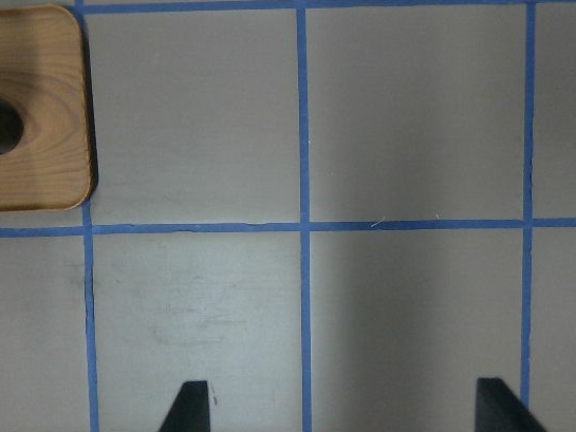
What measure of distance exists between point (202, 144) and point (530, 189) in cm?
35.9

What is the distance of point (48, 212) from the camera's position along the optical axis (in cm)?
55.2

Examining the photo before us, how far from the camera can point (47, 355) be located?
56.1cm

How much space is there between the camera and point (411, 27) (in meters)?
0.519

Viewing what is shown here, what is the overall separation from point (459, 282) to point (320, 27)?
1.031ft

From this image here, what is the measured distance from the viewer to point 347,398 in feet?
1.782

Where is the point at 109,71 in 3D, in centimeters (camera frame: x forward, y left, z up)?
(54.1, 19.5, 15.8)

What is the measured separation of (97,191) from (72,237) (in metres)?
0.059

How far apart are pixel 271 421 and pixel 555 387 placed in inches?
12.50

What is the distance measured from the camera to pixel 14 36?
1.781ft

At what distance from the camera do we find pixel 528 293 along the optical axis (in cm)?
52.5

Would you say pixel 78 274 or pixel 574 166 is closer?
pixel 574 166

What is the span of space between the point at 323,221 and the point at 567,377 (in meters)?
0.319

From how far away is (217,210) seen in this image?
0.541 m

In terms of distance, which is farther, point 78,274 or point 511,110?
point 78,274

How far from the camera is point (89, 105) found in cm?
54.4

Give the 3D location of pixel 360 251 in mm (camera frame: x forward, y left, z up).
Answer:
(534, -80, -39)

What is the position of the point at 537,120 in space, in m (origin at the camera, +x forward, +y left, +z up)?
(0.515, -0.267, 0.102)

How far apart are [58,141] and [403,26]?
0.394 meters

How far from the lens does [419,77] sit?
52.1cm
